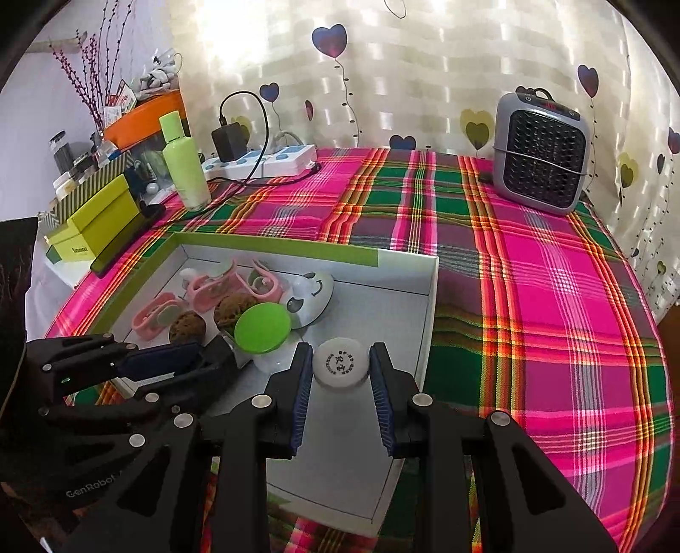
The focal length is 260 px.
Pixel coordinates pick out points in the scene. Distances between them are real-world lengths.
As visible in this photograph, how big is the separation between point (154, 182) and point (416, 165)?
56.8cm

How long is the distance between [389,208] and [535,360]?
0.197m

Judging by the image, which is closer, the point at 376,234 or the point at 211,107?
the point at 376,234

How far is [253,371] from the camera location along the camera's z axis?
0.494 feet

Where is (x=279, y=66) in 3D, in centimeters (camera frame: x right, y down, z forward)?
(-11.4, -42.1, 36.2)

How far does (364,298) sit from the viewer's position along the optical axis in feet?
0.582

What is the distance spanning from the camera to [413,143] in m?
0.389

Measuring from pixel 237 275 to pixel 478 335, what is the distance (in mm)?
175

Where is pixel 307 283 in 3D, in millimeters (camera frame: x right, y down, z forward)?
(-19, -2, 161)

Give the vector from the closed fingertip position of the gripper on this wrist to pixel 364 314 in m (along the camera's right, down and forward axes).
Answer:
(0.016, -0.018, 0.039)

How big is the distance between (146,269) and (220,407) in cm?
15.2

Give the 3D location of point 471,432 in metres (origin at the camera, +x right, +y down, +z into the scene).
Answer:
(0.041, 0.045, 0.064)

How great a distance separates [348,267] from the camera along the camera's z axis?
0.177m

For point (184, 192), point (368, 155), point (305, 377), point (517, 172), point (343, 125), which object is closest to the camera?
point (305, 377)

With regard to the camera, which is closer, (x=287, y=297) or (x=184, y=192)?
(x=287, y=297)

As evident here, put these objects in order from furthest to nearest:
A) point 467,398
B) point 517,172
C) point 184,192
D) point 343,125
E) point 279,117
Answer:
point 279,117, point 343,125, point 184,192, point 517,172, point 467,398

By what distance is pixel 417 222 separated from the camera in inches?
9.18

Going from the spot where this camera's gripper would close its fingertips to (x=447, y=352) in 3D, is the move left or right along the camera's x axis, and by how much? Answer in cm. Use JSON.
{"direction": "right", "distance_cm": 6.3}

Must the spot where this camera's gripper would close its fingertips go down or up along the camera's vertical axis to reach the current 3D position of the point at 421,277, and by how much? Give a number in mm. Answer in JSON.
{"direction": "up", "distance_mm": 41}

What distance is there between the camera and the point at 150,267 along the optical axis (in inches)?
7.90

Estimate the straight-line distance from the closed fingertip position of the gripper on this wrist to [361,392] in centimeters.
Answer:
2.4

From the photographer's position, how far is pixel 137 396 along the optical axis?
0.284 feet

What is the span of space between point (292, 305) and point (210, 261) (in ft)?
0.420

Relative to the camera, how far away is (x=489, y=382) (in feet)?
0.406

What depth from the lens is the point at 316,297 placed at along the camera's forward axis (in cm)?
15.5

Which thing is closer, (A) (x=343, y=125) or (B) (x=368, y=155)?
(B) (x=368, y=155)

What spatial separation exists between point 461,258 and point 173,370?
8.80 inches
